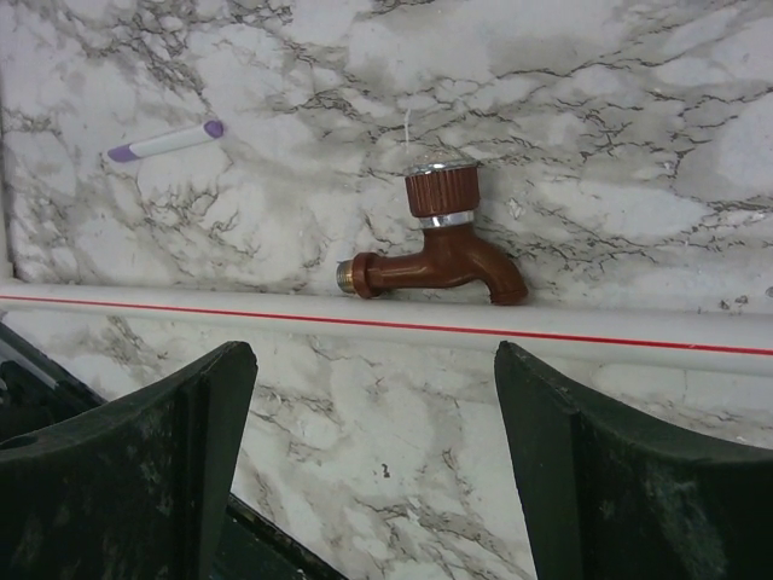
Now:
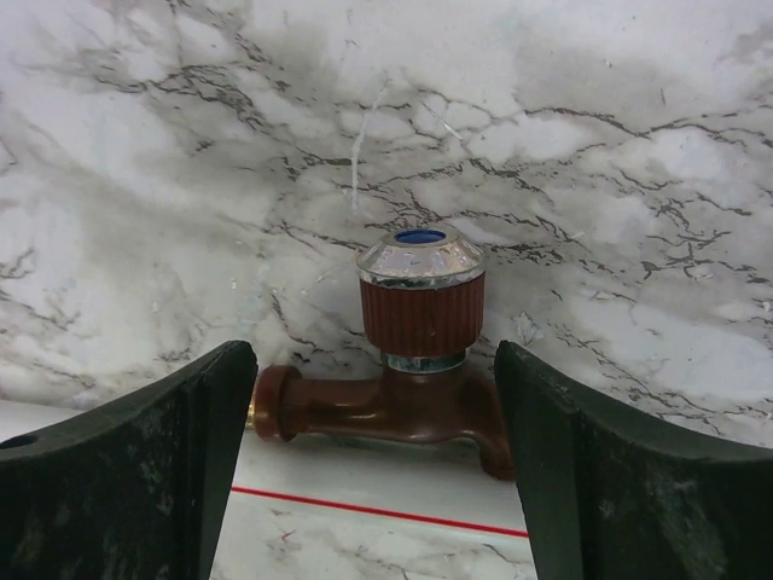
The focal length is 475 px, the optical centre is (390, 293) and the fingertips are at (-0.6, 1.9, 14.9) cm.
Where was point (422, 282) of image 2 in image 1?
[432, 167]
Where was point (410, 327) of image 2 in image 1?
[430, 196]
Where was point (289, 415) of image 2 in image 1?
[373, 277]
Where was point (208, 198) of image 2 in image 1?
[329, 163]
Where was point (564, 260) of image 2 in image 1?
[532, 160]
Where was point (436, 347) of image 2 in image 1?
[447, 207]
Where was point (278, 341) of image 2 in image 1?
[369, 242]
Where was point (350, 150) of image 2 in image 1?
[403, 119]
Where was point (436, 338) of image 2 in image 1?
[446, 201]
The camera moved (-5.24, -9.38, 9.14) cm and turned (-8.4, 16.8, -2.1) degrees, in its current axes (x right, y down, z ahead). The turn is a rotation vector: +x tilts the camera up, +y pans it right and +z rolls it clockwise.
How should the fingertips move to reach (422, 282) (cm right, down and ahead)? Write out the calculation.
Same point in image 1: (432, 167)
Lens distortion: small
Without the rotation = (432, 167) rotated by (8.4, -16.8, 2.1) degrees = (296, 85)
Disparity in y = 85 - 282 = -197 px
Pixels from centre = 85 - 293 = -208 px
Depth = (focal length · move down - pixels from centre · move ahead) / disparity = (475 · (-9.38) - (-208) · 9.14) / (-197) = (-4455.5 - (-1901.12)) / (-197) = -2554.38 / (-197) = 13.0 cm
Right of the camera = (x - centre x) · depth / focal length = (422 - 390) · 13.0 / 475 = 0.9 cm
Down from the camera = (y - centre y) · depth / focal length = (282 - 293) · 13.0 / 475 = -0.3 cm
From the fingertips = (right, down, depth) - fingertips = (0.9, -0.3, 13.0) - (-0.6, 1.9, 14.9) = (1.5, -2.2, -1.9) cm
Would closing now pinch that exact spot? no
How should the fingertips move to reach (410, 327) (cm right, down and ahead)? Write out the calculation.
Same point in image 1: (430, 196)
Lens distortion: small
Without the rotation = (430, 196) rotated by (8.4, -16.8, 2.1) degrees = (293, 117)
Disparity in y = 117 - 327 = -210 px
Pixels from centre = 117 - 293 = -176 px
Depth = (focal length · move down - pixels from centre · move ahead) / disparity = (475 · (-9.38) - (-176) · 9.14) / (-210) = (-4455.5 - (-1608.64)) / (-210) = -2846.86 / (-210) = 13.6 cm
Right of the camera = (x - centre x) · depth / focal length = (410 - 390) · 13.6 / 475 = 0.6 cm
Down from the camera = (y - centre y) · depth / focal length = (327 - 293) · 13.6 / 475 = 1.0 cm
From the fingertips = (right, down, depth) - fingertips = (0.6, 1.0, 13.6) - (-0.6, 1.9, 14.9) = (1.2, -0.9, -1.3) cm
Would closing now pinch that exact spot? maybe
